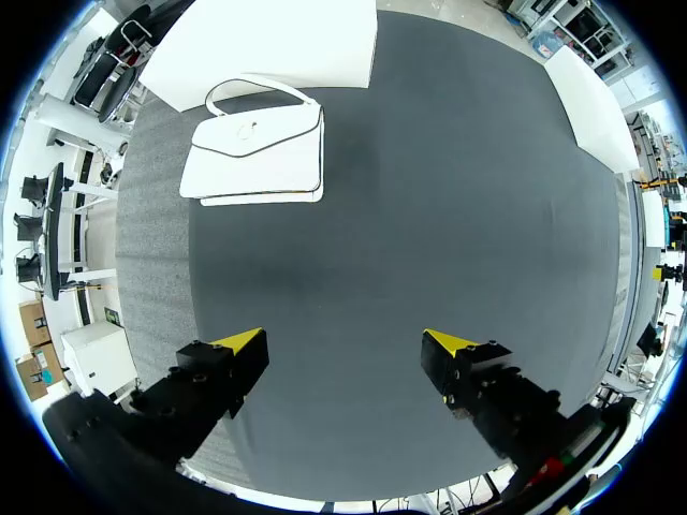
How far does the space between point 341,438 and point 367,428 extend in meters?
0.056

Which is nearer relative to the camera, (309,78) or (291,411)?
(309,78)

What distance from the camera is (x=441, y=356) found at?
89 millimetres

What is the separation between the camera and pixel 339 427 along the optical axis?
0.329 meters

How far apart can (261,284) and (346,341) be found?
0.499 feet

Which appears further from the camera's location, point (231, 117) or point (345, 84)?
point (345, 84)

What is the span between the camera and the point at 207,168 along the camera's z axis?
0.250 metres

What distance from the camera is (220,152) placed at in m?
0.249

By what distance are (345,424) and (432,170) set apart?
457 mm

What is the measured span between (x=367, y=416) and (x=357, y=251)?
29.2 cm

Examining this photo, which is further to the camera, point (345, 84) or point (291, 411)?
point (291, 411)

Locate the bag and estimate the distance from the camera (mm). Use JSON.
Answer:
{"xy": [256, 156], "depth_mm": 248}

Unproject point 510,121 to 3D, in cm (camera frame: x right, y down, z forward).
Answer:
(33.9, -27.2, 30.5)

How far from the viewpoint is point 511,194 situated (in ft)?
1.020

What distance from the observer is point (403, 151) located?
12.28 inches

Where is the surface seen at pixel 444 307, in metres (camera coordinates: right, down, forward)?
(0.157, 0.080, 0.319)

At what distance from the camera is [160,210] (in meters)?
0.319

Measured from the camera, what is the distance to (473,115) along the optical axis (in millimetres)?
307
